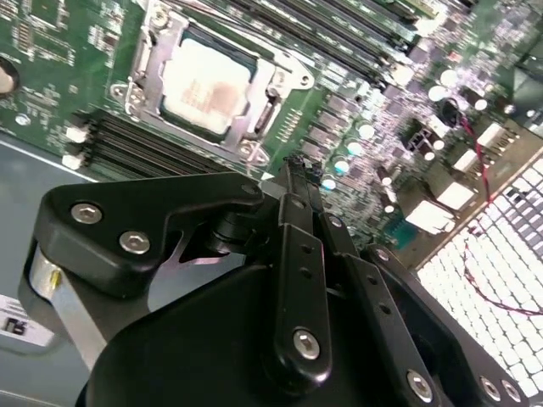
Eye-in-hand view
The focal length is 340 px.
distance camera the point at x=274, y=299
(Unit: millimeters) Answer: The point at x=274, y=299 sits about 72 millimeters away.
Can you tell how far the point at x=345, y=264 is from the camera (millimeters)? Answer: 97 millimeters.
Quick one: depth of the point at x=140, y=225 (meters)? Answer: Close to 0.076 meters.
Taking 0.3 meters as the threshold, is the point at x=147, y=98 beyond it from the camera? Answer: No
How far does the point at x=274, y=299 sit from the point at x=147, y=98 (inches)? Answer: They're about 6.3 inches apart.
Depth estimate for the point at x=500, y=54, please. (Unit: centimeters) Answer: Depth: 17.3 centimeters.
